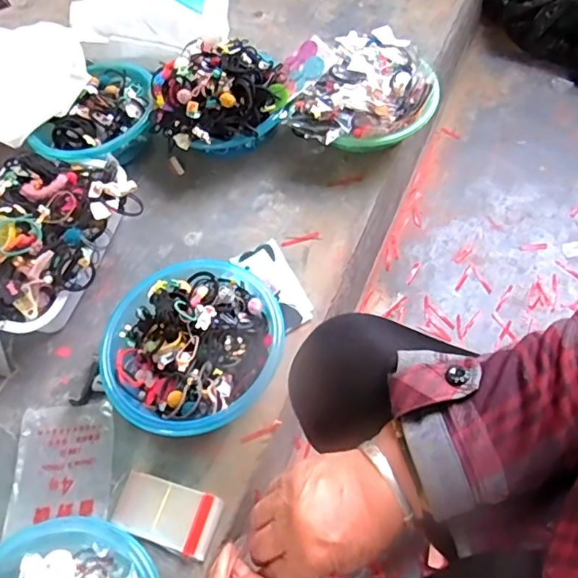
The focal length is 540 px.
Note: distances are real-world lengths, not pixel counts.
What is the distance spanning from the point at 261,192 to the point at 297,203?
0.205ft

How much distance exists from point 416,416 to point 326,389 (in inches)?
4.68

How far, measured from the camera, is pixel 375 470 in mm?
381

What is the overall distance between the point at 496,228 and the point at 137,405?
726mm

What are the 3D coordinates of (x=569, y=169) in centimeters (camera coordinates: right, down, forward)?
(57.4, -24.7, 106.4)

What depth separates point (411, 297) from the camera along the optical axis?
3.219 feet

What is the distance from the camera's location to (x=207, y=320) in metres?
0.689

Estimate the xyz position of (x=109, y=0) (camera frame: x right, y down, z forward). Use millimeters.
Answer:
(-321, -521, 949)

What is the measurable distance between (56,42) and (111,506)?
767 millimetres

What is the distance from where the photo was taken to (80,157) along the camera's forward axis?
85.9cm

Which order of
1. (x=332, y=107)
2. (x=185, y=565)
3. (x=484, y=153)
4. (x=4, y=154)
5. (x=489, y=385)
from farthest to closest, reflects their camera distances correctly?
(x=484, y=153) → (x=4, y=154) → (x=332, y=107) → (x=185, y=565) → (x=489, y=385)

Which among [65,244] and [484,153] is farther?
[484,153]

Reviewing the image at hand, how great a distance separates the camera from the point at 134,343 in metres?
0.718

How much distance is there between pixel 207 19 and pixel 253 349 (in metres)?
0.662

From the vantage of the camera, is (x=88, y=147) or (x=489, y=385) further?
(x=88, y=147)

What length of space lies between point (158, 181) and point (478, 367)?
673 mm

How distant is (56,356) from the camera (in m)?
0.774

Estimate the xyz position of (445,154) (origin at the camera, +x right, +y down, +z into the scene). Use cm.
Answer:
(33.3, -28.8, 111.5)

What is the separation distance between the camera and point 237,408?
65.3 cm

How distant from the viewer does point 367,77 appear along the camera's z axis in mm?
811

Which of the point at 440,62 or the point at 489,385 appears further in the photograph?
the point at 440,62

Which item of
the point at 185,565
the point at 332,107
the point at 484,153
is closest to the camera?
the point at 185,565

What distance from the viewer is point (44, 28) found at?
1.014 metres
